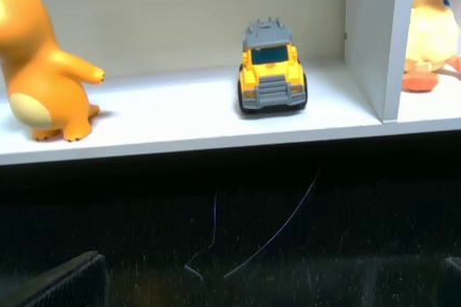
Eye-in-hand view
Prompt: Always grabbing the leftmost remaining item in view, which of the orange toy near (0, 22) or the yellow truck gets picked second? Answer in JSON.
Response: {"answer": "the yellow truck"}

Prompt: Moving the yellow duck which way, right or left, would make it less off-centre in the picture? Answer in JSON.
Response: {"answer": "left"}

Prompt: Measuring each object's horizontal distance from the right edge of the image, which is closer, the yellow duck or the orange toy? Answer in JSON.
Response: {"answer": "the yellow duck"}

